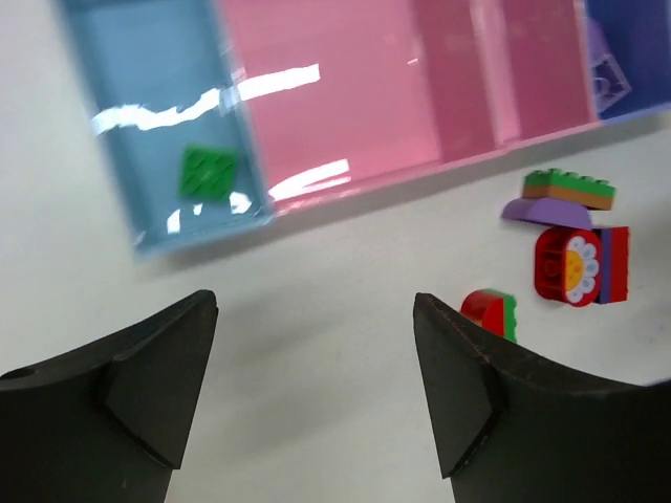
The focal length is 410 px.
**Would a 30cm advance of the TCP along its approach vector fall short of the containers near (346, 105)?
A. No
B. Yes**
A.

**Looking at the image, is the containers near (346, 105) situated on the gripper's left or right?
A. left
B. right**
B.

